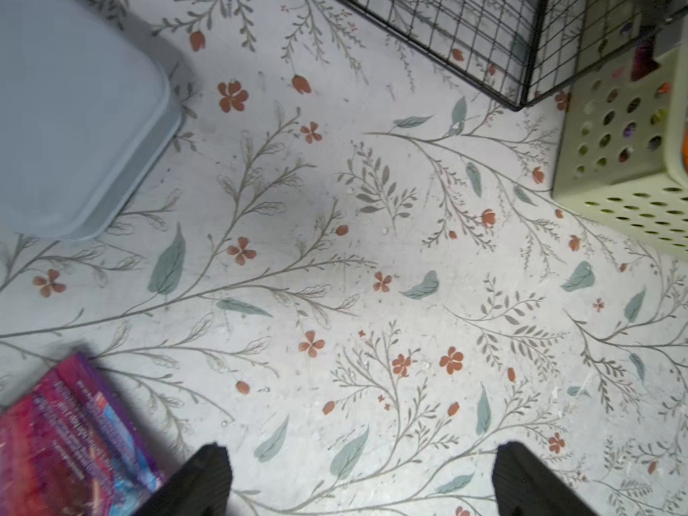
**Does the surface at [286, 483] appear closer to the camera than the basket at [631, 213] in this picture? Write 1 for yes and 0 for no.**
1

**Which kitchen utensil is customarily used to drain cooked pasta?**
A colander

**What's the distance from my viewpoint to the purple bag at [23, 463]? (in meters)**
0.143 m

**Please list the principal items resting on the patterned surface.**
Pale blue-grey container, wire mesh item, perforated plastic basket, shiny pink-purple package

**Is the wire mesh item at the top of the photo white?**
No, it is black.

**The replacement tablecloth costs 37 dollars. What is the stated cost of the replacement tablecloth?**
The replacement tablecloth costs 37 dollars.

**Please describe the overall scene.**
Several items are arranged around the edges of a light surface decorated with leaves, stems and small reddish flowers. A pale rounded container lies at the upper left, a shiny pink and purple package at the lower left, and a black wire mesh item and a pale green perforated basket at the upper right. The middle of the surface is clear, and two dark, blurred gripper tips appear at the bottom edge.

